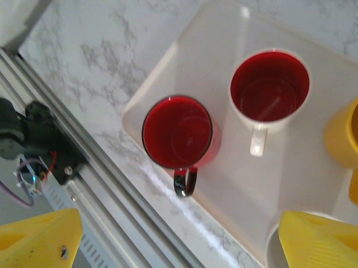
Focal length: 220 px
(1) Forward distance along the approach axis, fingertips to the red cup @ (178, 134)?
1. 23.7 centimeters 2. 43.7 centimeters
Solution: 1
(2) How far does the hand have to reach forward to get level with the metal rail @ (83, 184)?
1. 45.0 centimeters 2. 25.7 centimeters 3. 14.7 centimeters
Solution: 2
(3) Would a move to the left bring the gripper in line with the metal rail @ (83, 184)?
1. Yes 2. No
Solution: 1
